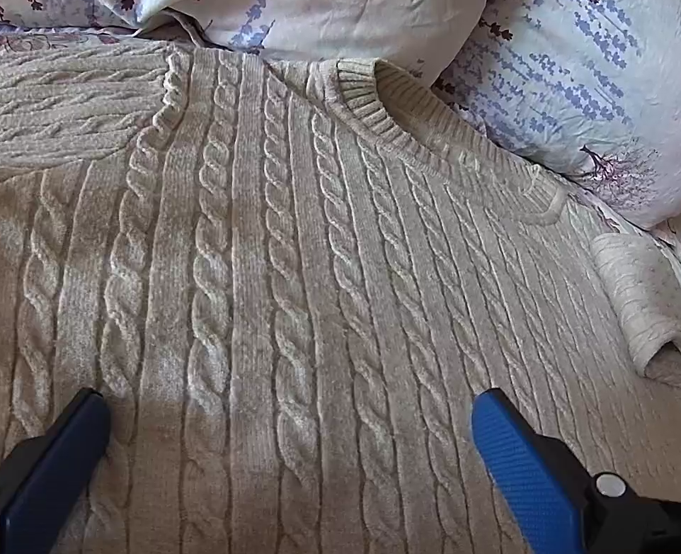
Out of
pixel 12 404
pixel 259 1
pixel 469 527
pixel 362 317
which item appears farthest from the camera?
pixel 259 1

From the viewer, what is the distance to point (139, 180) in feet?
0.463

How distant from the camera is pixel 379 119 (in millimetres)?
256

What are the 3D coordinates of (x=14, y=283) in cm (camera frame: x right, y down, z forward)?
(-9.2, 0.2, 9.8)

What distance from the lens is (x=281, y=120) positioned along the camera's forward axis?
0.710 ft

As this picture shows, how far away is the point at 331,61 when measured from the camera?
233 millimetres

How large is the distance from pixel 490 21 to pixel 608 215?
0.229 meters

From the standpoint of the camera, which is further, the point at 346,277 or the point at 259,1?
the point at 259,1

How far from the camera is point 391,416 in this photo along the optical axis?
0.131 meters

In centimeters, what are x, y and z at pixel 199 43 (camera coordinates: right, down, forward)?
(-8.6, -14.9, 23.7)

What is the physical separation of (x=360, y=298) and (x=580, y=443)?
0.401 feet

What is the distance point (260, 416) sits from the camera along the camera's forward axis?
0.366 ft

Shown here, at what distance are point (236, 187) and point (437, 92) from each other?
0.222m

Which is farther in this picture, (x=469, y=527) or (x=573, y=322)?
(x=573, y=322)

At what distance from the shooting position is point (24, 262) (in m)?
0.104

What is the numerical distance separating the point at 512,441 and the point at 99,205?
0.452 ft

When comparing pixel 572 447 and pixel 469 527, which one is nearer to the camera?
pixel 469 527

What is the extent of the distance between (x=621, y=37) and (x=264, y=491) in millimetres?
378

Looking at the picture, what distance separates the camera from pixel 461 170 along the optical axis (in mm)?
271

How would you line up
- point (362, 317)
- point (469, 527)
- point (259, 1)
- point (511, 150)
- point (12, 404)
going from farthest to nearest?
point (511, 150), point (259, 1), point (362, 317), point (469, 527), point (12, 404)

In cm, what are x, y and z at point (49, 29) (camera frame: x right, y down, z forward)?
(-17.8, -15.8, 19.5)

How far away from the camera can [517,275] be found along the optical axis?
8.79 inches

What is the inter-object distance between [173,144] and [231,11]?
11.0 cm
